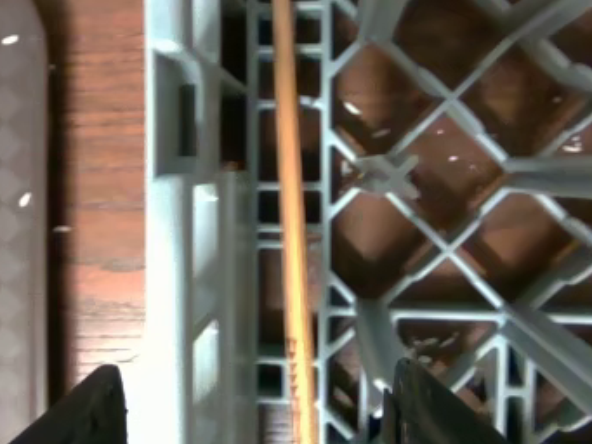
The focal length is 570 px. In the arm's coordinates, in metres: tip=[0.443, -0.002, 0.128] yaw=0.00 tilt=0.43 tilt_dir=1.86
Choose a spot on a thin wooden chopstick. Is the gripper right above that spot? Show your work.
Thin wooden chopstick: at (299, 337)
Where the gripper would land: (286, 297)
Gap right in the image ≈ 0.005 m
Gap up in the image ≈ -0.014 m
Image right, in the arm's axes = (cos(yaw), sin(yaw)) = (cos(0.00), sin(0.00)) = (1.000, 0.000)
Image up, in the arm's axes = (-sin(yaw), cos(yaw)) = (0.000, 1.000)
Move = gap right × image right + gap up × image up = 0.005 × (1.000, 0.000) + (-0.014) × (0.000, 1.000) = (0.005, -0.014) m
Target = tip + move = (0.443, -0.002) + (0.005, -0.014) = (0.448, -0.016) m
Length of the move = √(0.005² + (-0.014)²) = 0.015 m
Lined up (within 0.02 m)? 0.015 < 0.02, so yes
